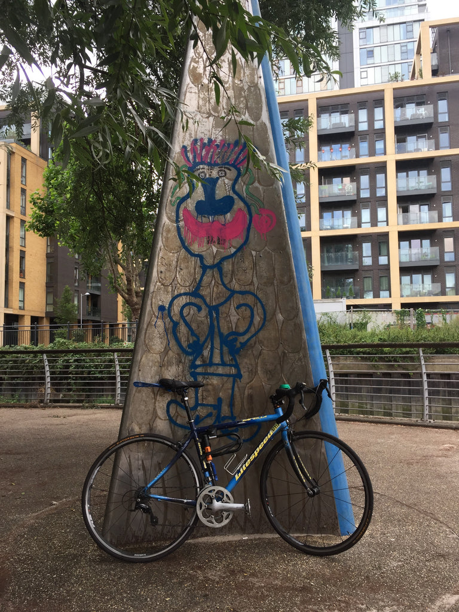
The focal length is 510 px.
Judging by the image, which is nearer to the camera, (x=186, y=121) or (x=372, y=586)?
(x=372, y=586)

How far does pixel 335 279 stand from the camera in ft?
131

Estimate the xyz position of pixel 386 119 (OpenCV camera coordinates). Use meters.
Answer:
(11.97, -14.21, 39.28)

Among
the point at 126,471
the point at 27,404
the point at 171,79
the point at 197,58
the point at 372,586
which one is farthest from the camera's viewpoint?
the point at 27,404

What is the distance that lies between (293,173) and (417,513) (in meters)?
8.94

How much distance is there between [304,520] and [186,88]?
10.8 feet

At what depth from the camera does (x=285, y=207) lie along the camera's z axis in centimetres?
390

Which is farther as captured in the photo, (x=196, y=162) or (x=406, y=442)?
(x=406, y=442)

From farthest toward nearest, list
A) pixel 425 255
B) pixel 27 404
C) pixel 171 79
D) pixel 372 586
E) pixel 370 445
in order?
pixel 425 255 → pixel 27 404 → pixel 171 79 → pixel 370 445 → pixel 372 586

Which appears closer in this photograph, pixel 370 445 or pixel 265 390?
pixel 265 390

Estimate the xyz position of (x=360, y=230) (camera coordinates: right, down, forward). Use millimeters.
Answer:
(9895, -5728, 39000)

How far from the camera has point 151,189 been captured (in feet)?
27.5

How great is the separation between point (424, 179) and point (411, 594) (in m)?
39.9

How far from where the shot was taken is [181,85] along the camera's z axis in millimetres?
4043

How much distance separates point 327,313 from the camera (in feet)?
68.7

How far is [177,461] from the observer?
130 inches

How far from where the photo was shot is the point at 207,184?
3895mm

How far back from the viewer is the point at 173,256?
3.80 meters

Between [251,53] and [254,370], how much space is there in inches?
80.9

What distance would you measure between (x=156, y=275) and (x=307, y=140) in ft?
129

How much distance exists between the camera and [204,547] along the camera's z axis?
328 centimetres

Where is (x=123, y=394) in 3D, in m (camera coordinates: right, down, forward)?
(-2.37, 1.97, 11.52)

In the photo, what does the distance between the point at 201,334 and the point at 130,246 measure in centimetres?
564
